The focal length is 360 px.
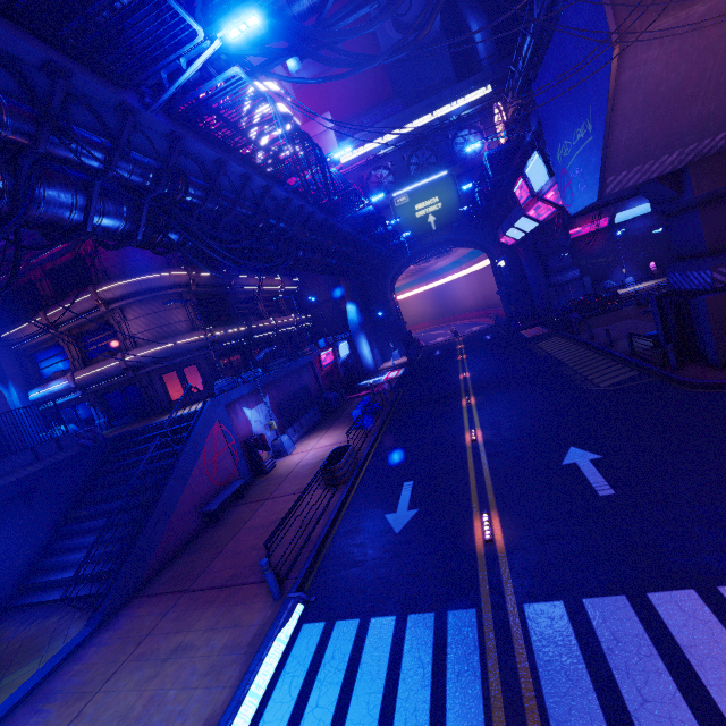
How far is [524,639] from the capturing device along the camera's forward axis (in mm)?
6312

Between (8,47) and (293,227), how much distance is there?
12204mm

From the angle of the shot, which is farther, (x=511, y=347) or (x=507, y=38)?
(x=507, y=38)

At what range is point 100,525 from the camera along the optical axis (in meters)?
14.8

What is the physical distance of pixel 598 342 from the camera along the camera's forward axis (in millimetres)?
22312

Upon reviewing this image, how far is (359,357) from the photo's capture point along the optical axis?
1588 inches

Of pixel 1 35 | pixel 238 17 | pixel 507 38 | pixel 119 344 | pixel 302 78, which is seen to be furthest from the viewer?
pixel 507 38

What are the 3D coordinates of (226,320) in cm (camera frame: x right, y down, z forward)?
(-1176, -366, 3123)

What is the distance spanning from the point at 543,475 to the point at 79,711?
12548mm

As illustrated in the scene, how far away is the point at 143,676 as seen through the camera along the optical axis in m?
8.12

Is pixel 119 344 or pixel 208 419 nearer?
pixel 208 419

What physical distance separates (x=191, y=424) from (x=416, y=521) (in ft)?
36.5

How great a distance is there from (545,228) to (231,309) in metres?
31.7

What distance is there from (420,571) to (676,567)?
197 inches

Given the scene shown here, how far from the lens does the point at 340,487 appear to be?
14.3 metres

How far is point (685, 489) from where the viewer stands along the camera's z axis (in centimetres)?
845

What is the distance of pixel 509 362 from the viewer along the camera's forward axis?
2548 centimetres

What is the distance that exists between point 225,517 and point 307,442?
7.37 metres

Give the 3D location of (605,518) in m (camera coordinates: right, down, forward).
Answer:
(5.60, 3.61, 8.39)

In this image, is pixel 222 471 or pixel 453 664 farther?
pixel 222 471

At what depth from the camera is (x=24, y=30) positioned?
6.11m

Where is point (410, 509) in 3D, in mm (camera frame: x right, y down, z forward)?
(1487, 4641, 11469)

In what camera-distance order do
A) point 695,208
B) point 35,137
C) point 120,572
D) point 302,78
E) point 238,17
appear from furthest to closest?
point 695,208
point 120,572
point 302,78
point 238,17
point 35,137
